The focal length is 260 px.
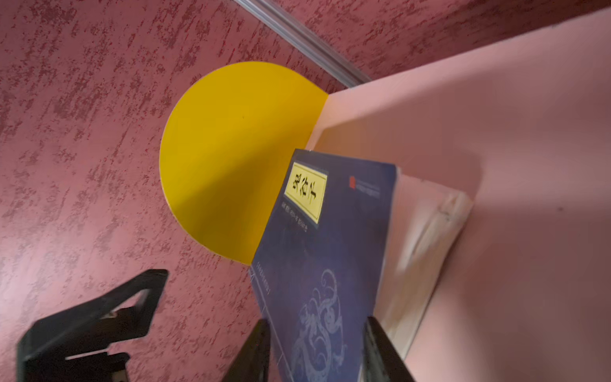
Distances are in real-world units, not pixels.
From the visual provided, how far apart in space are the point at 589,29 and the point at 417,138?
2.94 inches

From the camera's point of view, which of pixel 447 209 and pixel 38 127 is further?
pixel 38 127

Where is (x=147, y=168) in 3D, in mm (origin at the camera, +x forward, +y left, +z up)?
(524, 307, 43)

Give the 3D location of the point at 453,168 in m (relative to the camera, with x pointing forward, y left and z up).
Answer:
(0.123, -0.070, 0.010)

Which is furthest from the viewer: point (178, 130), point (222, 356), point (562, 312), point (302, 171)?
point (222, 356)

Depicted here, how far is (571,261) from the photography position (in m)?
0.077

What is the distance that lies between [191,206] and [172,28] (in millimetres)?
415

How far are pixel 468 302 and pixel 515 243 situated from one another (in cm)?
2.6

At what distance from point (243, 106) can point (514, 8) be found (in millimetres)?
358

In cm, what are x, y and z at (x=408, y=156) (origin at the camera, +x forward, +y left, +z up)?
(15.2, -6.0, 1.9)

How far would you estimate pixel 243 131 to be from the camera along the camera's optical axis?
0.273 m

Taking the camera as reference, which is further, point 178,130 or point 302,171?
point 178,130

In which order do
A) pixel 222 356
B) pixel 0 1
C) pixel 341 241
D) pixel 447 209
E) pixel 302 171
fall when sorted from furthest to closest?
pixel 222 356 → pixel 0 1 → pixel 302 171 → pixel 341 241 → pixel 447 209

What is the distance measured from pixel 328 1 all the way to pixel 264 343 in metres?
0.530

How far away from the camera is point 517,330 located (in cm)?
8.3

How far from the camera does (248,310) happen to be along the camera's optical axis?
64.3 centimetres

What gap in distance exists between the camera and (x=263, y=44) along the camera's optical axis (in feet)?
1.883

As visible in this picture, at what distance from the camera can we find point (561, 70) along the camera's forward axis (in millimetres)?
98

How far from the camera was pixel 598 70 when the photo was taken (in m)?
0.088

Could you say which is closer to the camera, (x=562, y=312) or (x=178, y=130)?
(x=562, y=312)

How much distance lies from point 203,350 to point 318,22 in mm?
713

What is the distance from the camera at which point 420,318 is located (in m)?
0.110

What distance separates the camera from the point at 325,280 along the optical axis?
0.482 ft
